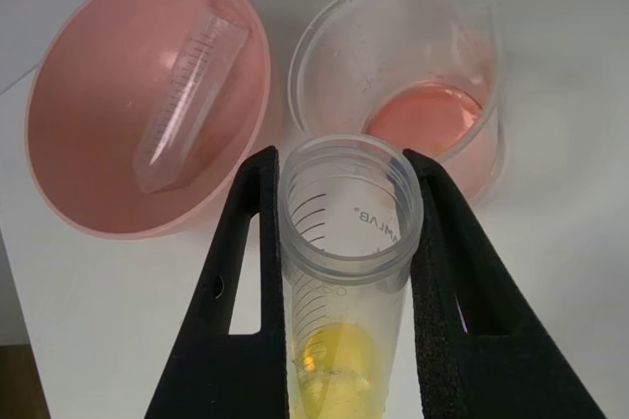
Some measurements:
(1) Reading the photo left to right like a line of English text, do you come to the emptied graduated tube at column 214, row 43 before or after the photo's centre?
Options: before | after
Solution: before
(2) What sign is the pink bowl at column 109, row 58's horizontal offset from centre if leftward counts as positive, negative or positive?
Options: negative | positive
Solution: positive
